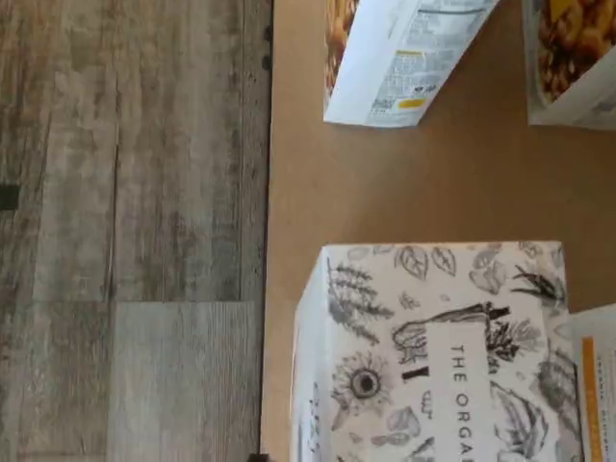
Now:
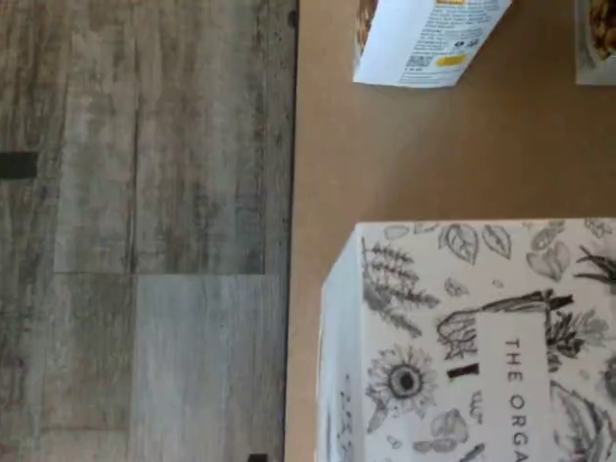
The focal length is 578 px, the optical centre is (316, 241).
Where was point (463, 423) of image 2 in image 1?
[415, 419]
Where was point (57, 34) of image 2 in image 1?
[40, 72]
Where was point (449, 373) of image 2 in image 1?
[404, 376]
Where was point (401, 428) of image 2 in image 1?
[362, 425]
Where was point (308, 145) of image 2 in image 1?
[282, 179]
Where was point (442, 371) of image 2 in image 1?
[397, 373]
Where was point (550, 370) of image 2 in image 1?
[490, 372]
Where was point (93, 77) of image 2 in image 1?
[75, 114]
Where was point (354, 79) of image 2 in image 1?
[324, 118]
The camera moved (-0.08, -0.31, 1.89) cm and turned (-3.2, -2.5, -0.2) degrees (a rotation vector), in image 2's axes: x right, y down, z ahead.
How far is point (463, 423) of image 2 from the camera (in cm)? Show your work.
Match in image 1: (415, 419)
Lens distortion: small
Corrected for the turn = (415, 419) rotated by (3.2, 2.5, 0.2) degrees = (439, 386)
Disparity in y = 386 - 423 = -37 px
Pixels from centre = 386 - 241 = 145 px
Depth = (focal length * move down - pixels from centre * move ahead) / disparity = (578 * (-0.31) - 145 * 1.89) / (-37) = (-179.18 - 274.05) / (-37) = -453.23 / (-37) = 12.2 cm
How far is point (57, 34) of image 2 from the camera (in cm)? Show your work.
Match in image 1: (40, 72)
Lens distortion: small
Corrected for the turn = (40, 72) rotated by (3.2, 2.5, 0.2) degrees = (66, 39)
Disparity in x = 66 - 57 = 9 px, too small to triangulate
Estimated depth ≈ 40.0 cm
